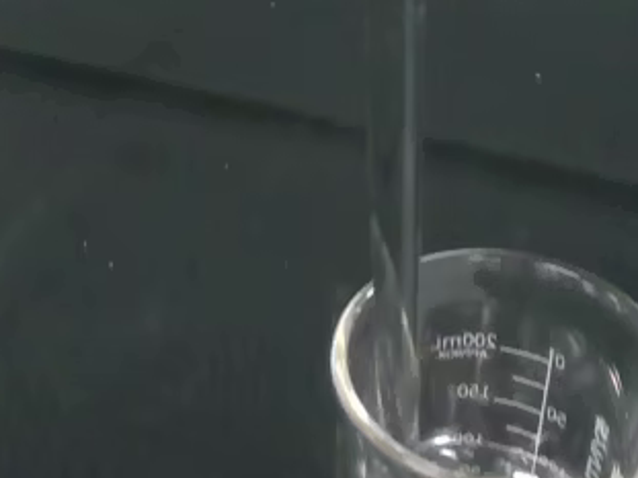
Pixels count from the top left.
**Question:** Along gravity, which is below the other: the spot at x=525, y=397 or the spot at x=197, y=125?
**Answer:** spot at x=197, y=125

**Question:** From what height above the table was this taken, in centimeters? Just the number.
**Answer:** 27.9

